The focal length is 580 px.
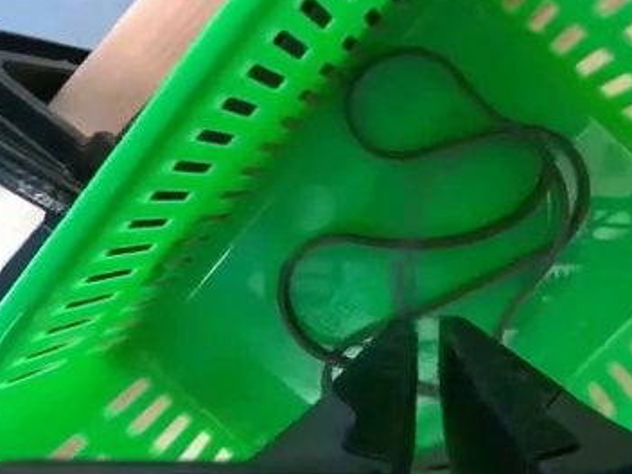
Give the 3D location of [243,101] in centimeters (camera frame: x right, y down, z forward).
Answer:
(-1.3, -2.5, 10.9)

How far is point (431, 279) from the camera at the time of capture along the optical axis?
0.459 ft

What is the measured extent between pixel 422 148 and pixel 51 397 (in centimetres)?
10.0

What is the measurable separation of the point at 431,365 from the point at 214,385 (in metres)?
0.058

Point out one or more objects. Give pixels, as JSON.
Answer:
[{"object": "thin black band", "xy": [433, 243]}]

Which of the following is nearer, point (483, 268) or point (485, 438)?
point (485, 438)

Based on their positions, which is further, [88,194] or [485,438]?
[88,194]

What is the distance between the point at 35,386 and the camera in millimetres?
128

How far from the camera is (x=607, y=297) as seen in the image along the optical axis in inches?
5.15

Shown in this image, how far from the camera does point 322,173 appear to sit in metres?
0.141

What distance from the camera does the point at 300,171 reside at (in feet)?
0.467

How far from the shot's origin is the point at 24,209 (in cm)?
16.5

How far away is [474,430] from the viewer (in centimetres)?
7.8

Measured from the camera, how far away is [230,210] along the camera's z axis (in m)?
0.141

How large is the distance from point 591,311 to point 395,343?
0.068 m

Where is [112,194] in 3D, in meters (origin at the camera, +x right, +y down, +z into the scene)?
(-0.032, -0.007, 0.096)

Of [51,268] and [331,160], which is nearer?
[51,268]

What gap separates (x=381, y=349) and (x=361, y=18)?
6.6 centimetres
